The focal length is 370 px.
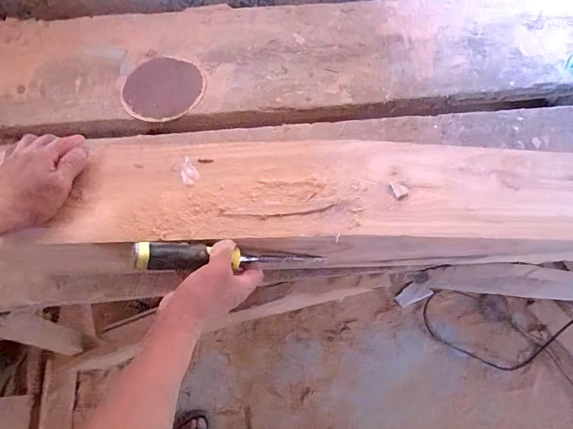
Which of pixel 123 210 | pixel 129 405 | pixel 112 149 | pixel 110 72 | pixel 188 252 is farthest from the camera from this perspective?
pixel 110 72

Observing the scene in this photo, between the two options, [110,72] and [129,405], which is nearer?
[129,405]

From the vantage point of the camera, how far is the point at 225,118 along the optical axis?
0.761m

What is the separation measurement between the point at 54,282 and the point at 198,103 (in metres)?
0.407

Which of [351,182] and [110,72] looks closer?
[351,182]

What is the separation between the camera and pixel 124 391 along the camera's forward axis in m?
0.350

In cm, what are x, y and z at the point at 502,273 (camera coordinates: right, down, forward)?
(35.2, 9.6, 57.9)

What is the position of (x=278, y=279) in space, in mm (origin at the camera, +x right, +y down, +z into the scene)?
(-11, 106, 612)

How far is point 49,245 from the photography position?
505 millimetres

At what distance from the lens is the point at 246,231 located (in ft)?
1.587

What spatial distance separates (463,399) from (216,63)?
1.154 m

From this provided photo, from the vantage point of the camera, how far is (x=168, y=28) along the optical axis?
88.2cm

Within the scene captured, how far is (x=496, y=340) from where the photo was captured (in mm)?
1129

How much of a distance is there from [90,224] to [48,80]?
0.524 m

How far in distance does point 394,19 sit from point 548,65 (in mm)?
343

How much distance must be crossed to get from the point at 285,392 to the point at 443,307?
57.5 cm

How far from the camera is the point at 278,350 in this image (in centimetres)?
119.8

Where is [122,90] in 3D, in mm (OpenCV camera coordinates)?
(-341, -259, 816)

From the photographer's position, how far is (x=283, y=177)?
1.679ft

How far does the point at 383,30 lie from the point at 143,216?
2.177ft

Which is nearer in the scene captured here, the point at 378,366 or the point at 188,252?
the point at 188,252

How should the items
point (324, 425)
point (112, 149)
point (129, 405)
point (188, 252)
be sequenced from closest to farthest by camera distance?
point (129, 405) < point (188, 252) < point (112, 149) < point (324, 425)

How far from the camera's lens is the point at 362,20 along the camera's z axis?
84.9 cm
